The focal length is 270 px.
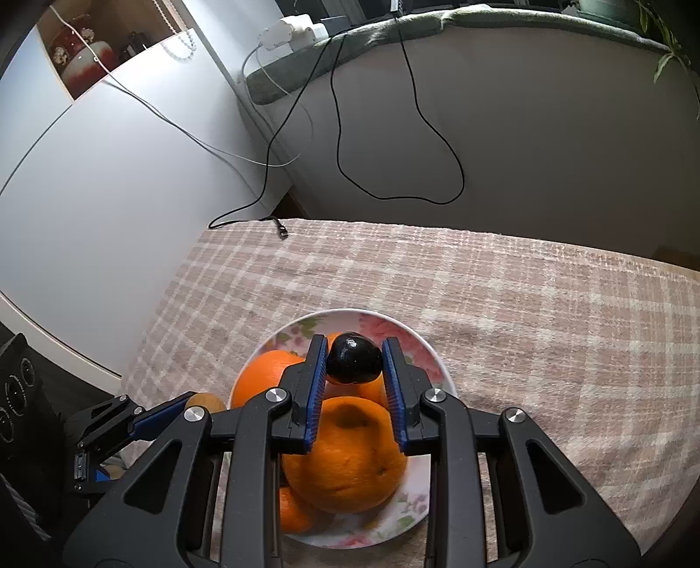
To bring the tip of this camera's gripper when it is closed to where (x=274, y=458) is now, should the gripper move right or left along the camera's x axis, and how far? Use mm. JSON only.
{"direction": "left", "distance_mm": 22}

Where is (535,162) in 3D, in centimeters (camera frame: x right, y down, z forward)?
(32.2, -20.0, 36.2)

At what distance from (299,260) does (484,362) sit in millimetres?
221

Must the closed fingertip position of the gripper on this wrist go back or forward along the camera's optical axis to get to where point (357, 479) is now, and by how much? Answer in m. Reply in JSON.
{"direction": "back", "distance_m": 0.026}

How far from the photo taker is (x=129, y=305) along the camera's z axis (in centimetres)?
36.3

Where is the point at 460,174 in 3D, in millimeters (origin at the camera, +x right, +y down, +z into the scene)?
(210, -195, 465)

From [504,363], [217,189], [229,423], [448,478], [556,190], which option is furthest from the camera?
[217,189]

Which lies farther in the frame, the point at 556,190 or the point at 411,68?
the point at 556,190

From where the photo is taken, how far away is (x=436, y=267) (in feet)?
0.766

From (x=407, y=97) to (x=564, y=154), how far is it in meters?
0.286

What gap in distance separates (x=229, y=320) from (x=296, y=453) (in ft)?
0.855

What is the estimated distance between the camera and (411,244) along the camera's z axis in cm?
25.9

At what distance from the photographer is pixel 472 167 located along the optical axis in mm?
438

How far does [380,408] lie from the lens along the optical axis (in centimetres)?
13.6

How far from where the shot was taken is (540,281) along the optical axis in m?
0.185

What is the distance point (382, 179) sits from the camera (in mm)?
551

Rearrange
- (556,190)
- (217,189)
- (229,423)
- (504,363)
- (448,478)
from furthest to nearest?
(217,189), (556,190), (504,363), (229,423), (448,478)

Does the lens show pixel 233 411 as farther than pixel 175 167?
No

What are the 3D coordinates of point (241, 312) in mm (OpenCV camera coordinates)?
(-127, 42, 293)

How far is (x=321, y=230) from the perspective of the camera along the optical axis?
0.324 m

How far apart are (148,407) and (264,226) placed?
31.9 centimetres

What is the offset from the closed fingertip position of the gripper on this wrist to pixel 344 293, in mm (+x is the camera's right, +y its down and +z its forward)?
(-8, -20, 126)

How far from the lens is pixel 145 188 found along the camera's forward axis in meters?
0.362

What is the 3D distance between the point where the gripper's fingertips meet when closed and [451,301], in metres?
0.114

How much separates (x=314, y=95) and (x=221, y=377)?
48.5 cm

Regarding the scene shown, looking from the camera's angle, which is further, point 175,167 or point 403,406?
point 175,167

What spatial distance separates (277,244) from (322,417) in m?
0.257
